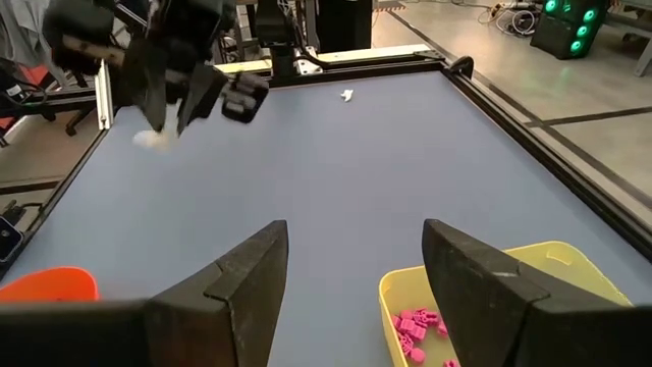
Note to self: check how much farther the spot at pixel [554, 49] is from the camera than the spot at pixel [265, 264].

284.2 centimeters, approximately.

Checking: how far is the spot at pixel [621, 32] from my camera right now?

The camera is 303.7 centimeters from the spot at pixel [621, 32].

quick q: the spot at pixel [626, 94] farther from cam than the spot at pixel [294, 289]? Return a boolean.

true

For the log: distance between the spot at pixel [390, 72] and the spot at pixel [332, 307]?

That's roughly 58.6 centimeters.

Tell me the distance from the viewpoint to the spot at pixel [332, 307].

33.6 centimeters.

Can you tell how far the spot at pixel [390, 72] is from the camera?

The camera is 76.1 centimeters from the spot at pixel [390, 72].

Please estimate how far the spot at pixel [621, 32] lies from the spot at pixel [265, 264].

Around 427.7 centimeters, point to point.

